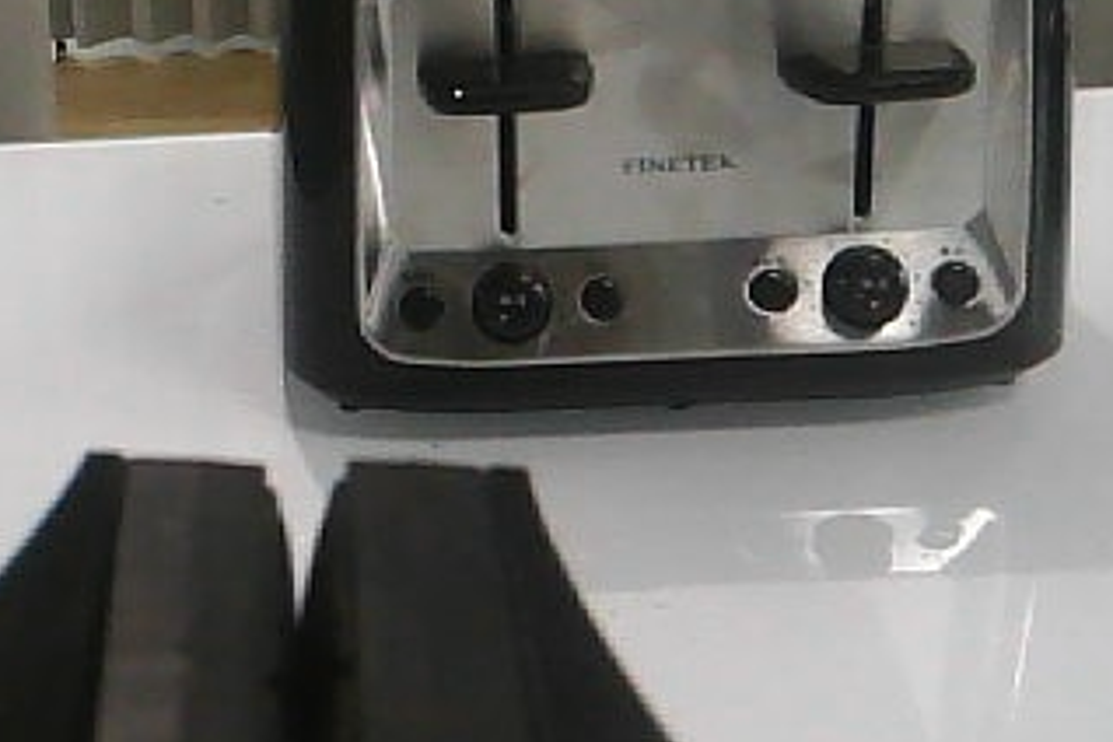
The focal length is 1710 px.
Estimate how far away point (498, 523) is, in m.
0.107
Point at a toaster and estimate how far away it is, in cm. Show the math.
Location: (687, 110)
Endpoints: (286, 115), (1070, 106)
Size in the image = √((1070 − 286)² + (115 − 106)²) = 784 px
True size ≈ 25.0 cm
Distance = focal length × true size ÷ size in the image = 1710 × 25.0 ÷ 784 = 54.5 cm
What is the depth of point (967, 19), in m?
0.537
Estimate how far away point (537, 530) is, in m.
0.107
